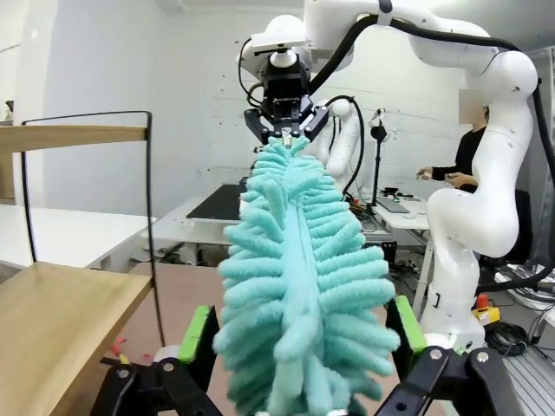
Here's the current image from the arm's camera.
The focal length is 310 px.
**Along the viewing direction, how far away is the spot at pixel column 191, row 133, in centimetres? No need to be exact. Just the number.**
322

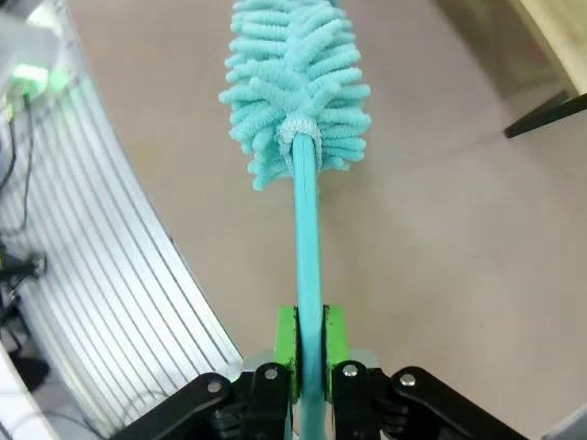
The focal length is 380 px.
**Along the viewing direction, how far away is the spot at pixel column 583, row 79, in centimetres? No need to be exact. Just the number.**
21

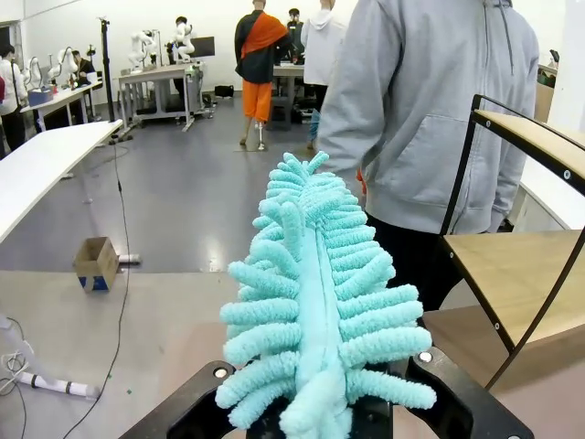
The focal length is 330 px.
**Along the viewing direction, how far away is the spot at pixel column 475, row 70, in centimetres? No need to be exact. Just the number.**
52

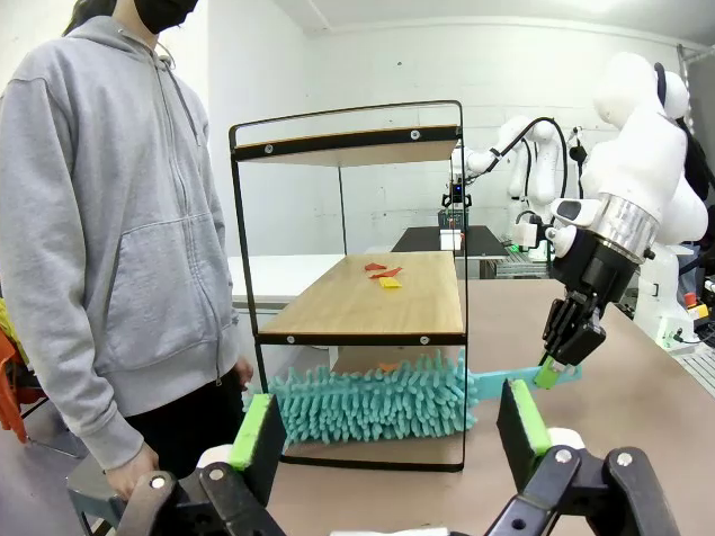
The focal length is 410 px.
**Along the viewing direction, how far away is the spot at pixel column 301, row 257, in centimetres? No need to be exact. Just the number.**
161

